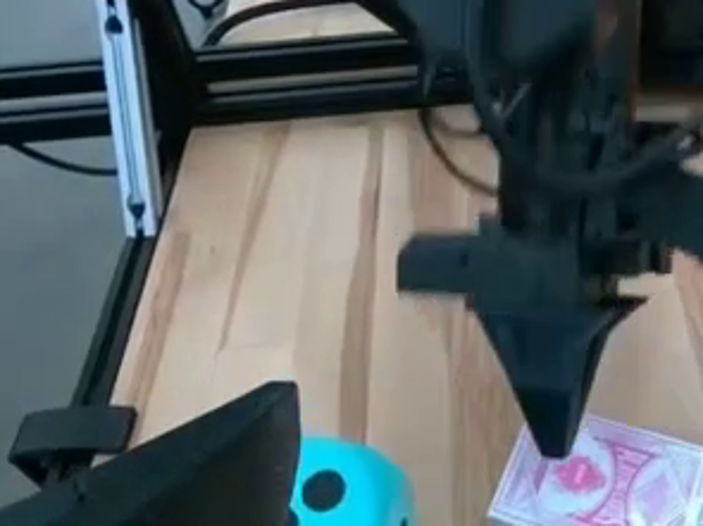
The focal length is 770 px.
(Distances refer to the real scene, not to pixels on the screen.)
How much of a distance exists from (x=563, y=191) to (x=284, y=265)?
0.796 feet

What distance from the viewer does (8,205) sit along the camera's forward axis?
1.90 m

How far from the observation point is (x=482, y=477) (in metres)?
0.37

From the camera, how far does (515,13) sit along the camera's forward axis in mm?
226

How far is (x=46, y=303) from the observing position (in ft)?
5.49

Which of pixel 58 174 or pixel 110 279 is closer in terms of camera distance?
pixel 110 279

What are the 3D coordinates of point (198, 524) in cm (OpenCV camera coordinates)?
(-1.5, 2.7, 8.3)

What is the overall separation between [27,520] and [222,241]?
451 millimetres

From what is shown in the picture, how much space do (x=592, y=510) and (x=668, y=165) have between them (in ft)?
0.52

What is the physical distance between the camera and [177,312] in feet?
1.59

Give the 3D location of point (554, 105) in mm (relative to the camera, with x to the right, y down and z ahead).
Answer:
(76, -60, 286)

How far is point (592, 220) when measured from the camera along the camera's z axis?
28.6 centimetres

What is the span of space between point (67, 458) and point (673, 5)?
460mm

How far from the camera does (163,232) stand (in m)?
0.54

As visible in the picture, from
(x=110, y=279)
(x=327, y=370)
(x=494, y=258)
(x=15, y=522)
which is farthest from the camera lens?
(x=110, y=279)

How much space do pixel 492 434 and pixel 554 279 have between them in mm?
169

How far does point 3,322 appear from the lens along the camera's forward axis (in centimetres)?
166.1

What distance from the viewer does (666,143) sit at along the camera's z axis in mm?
275

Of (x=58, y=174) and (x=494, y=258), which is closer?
(x=494, y=258)

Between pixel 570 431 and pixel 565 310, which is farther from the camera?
pixel 570 431

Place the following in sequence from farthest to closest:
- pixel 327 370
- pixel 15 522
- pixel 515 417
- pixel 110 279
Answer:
1. pixel 110 279
2. pixel 327 370
3. pixel 515 417
4. pixel 15 522

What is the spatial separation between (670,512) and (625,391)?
3.07 inches

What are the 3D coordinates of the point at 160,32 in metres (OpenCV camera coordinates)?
(-0.122, -0.153, 0.553)
